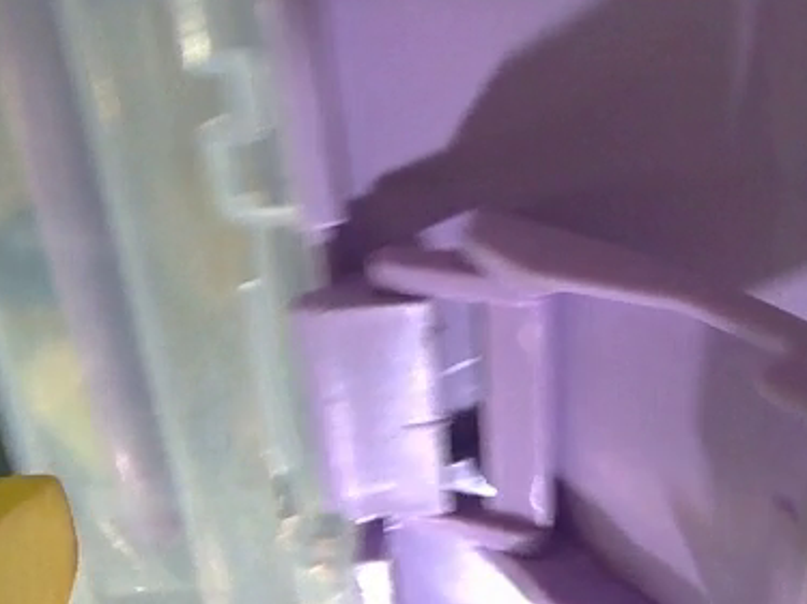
I need to point straight at the purple latch at pixel (x=646, y=598). How much left/right, how much up/down? Reply in plain English.
Answer:
Pointing the fingers straight at the purple latch at pixel (x=646, y=598) calls for a shift of 0.024 m right and 0.004 m down.
